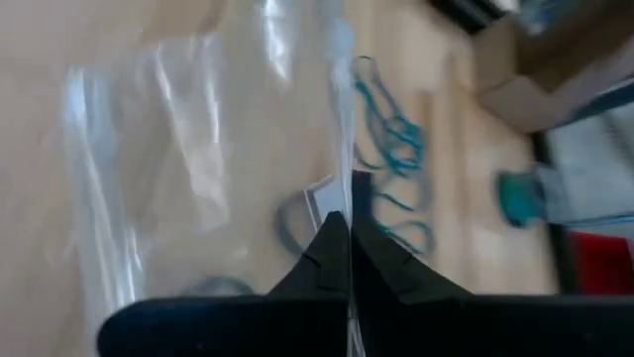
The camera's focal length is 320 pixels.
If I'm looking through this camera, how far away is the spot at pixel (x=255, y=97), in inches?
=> Depth: 8.6in.
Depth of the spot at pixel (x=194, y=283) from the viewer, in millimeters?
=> 165mm.
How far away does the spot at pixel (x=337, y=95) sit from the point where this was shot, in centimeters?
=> The camera is 26.1cm from the spot at pixel (x=337, y=95).
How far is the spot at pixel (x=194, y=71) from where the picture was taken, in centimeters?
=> About 19.8cm from the camera.
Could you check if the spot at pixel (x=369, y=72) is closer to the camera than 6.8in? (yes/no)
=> no
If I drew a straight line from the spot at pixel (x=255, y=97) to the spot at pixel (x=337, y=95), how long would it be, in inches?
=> approx 2.9in
